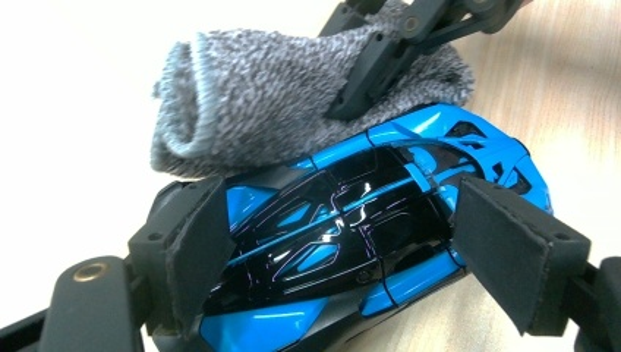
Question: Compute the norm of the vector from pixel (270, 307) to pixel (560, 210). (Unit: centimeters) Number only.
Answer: 13.3

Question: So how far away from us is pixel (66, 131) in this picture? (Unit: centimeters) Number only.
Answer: 15.9

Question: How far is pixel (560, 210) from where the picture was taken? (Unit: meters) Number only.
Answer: 0.139

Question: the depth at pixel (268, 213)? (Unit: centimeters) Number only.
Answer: 9.8

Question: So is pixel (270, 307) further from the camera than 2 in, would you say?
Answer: yes

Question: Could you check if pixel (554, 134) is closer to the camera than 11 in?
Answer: yes

